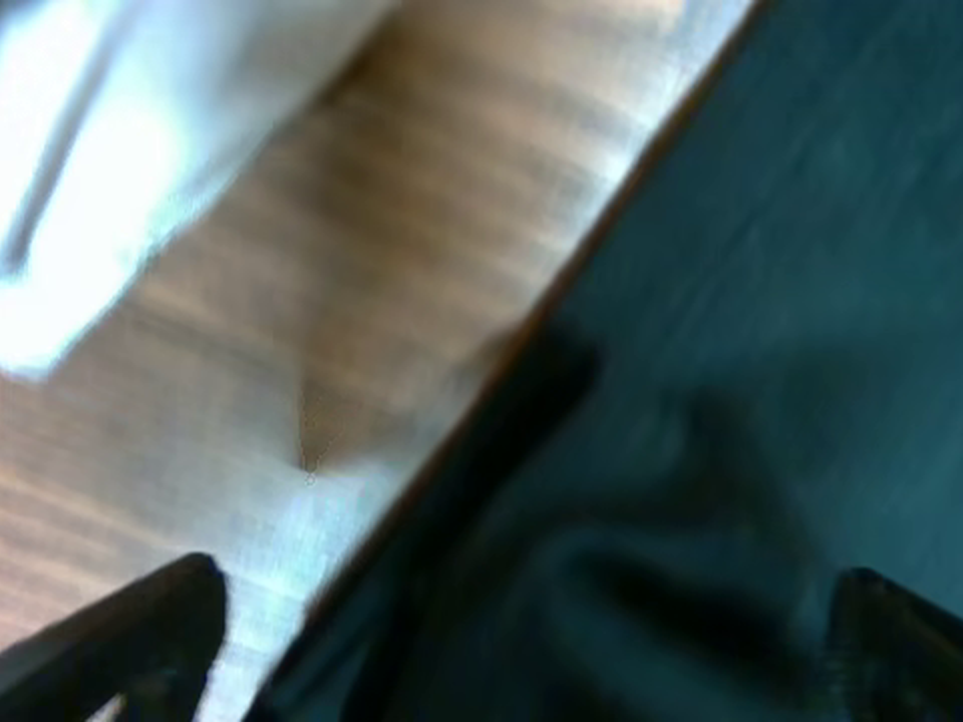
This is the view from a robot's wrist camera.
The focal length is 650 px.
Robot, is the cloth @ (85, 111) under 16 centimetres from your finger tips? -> yes
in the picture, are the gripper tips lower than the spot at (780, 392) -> yes
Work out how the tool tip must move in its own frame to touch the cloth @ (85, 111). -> left: 5.3 centimetres, up: 6.5 centimetres, forward: 1.2 centimetres
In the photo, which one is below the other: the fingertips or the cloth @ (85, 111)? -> the fingertips
